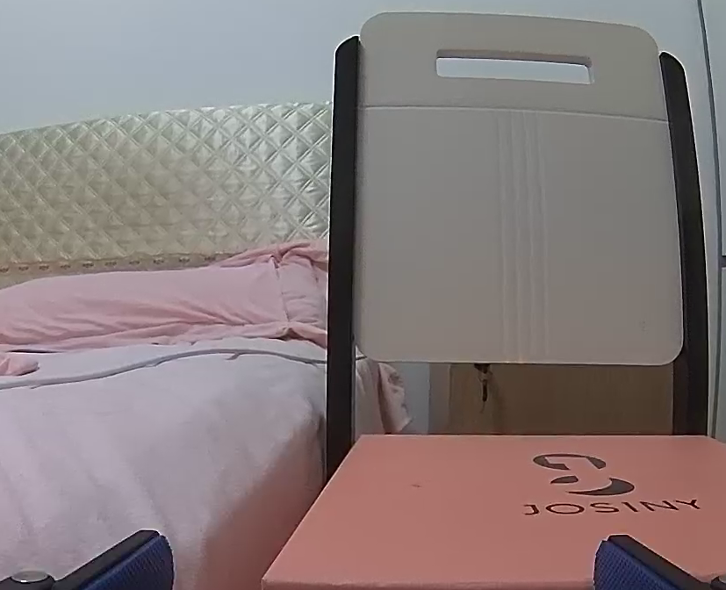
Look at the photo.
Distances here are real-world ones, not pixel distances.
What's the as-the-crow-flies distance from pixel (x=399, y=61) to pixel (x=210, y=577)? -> I get 18.8 in.
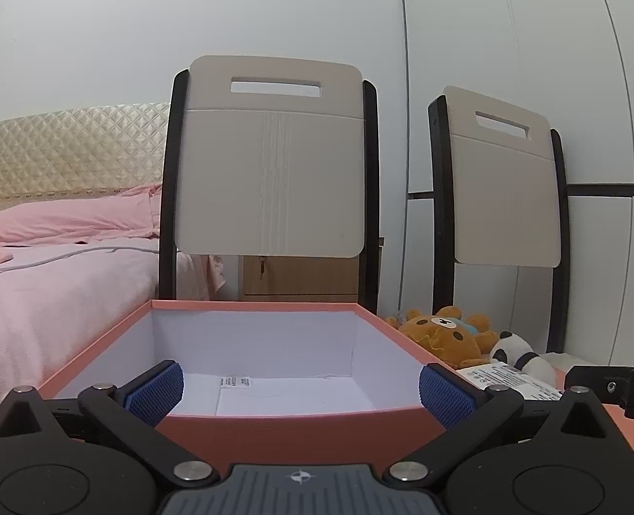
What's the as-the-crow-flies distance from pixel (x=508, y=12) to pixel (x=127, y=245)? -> I get 43.7 in.
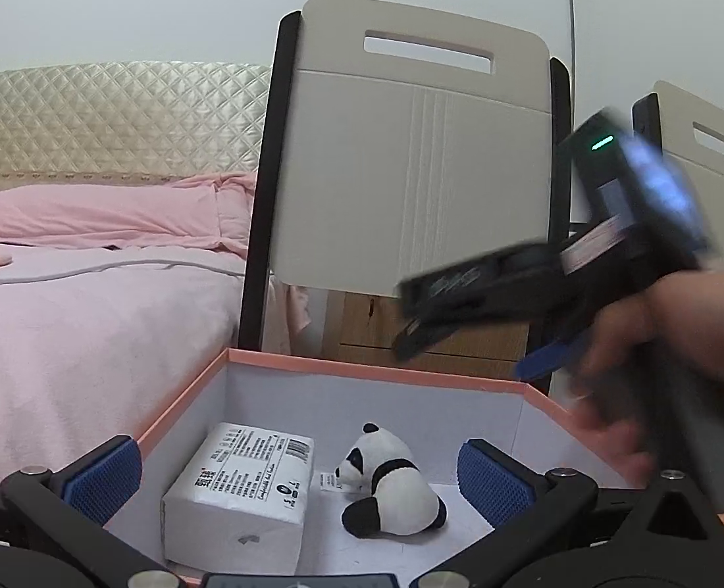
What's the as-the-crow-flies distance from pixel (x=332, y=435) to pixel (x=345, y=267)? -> I get 6.3 in.
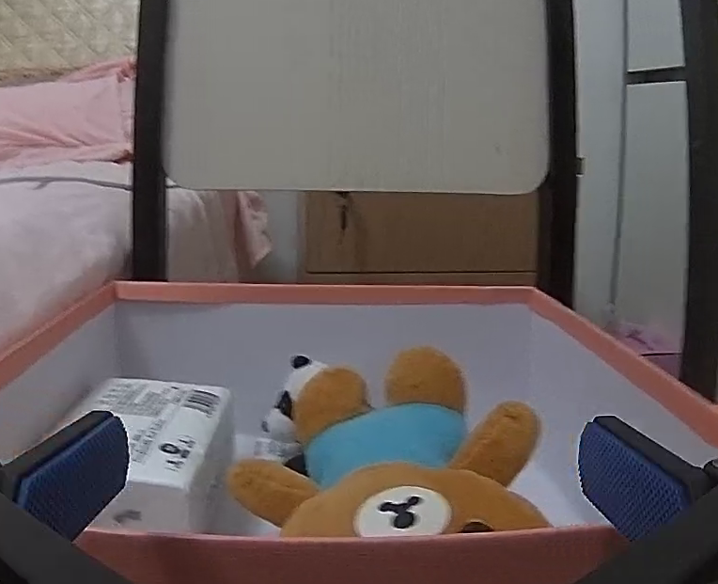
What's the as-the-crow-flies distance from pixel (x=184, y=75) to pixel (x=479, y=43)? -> I get 8.6 in.
